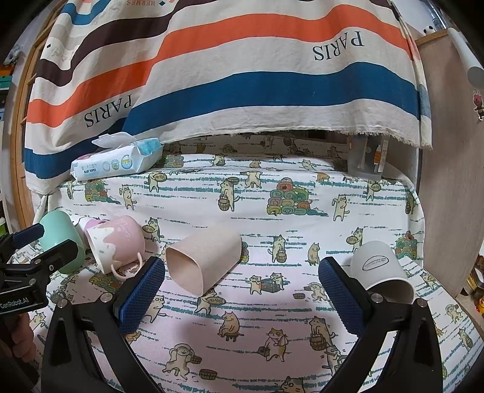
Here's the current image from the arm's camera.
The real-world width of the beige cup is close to 7.6 cm.
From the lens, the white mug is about 15.4 cm away.
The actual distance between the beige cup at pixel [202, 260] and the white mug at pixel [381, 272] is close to 21.4 cm.
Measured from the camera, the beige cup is 21.8 cm away.
